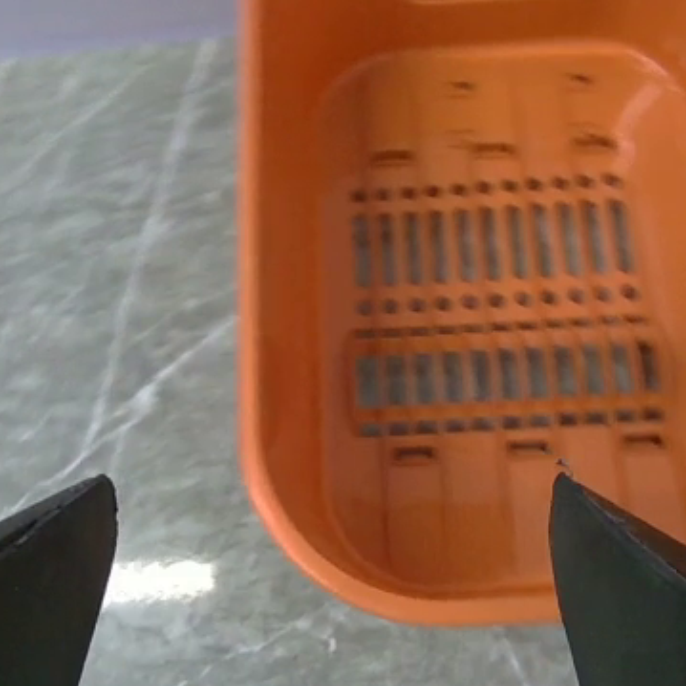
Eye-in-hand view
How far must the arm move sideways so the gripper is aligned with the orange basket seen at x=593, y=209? The left-right offset of the orange basket seen at x=593, y=209 with respect to the end effector is 5.9 in to the right.
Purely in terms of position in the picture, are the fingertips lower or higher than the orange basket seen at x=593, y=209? In the picture, the fingertips appear lower than the orange basket seen at x=593, y=209.
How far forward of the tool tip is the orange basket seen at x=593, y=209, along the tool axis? The gripper's remaining advance to be level with the orange basket seen at x=593, y=209 is 12.2 in.
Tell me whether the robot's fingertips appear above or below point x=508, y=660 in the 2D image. The robot's fingertips appear above point x=508, y=660 in the 2D image.
